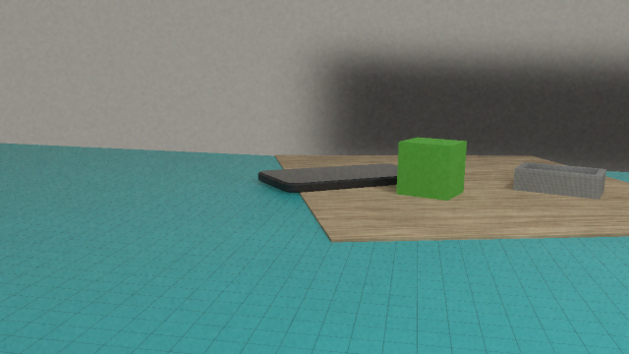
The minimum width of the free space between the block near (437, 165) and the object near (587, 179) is 5 centimetres.
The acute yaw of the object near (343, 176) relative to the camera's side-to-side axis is 28 degrees.
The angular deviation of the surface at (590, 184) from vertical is 0 degrees.
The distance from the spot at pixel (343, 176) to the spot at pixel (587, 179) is 21 centimetres.
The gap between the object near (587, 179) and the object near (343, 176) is 8 centimetres.
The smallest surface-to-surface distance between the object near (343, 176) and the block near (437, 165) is 1 centimetre.
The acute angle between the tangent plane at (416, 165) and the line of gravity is 0 degrees.
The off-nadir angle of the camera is 80 degrees.
